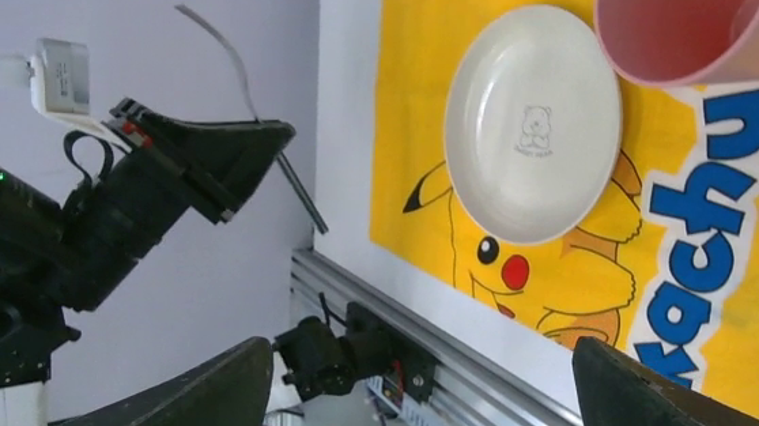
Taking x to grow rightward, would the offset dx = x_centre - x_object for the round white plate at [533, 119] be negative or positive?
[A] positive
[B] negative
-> B
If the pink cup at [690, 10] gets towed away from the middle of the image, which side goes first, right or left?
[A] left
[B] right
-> B
